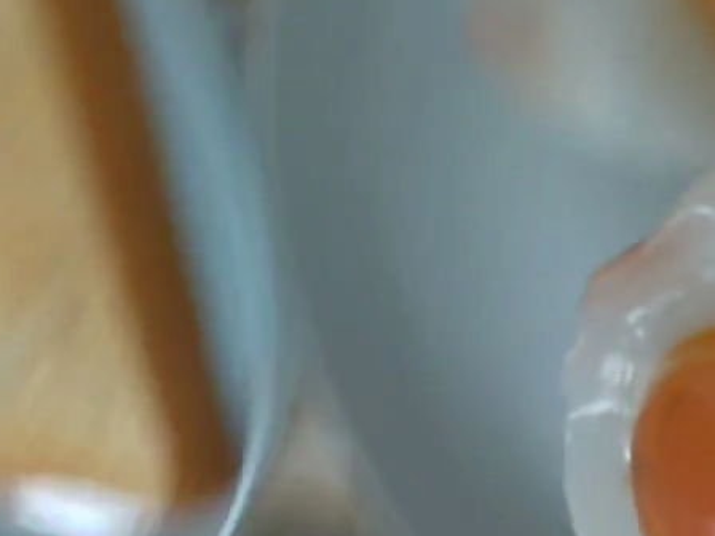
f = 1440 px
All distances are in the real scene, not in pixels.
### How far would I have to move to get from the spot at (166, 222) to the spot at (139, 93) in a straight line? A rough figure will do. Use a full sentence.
The vector from the spot at (166, 222) to the spot at (139, 93) has a length of 22mm.

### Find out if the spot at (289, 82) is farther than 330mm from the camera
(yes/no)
no

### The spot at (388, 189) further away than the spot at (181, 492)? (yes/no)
no

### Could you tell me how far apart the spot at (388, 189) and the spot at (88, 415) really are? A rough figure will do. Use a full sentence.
The spot at (388, 189) and the spot at (88, 415) are 76mm apart.

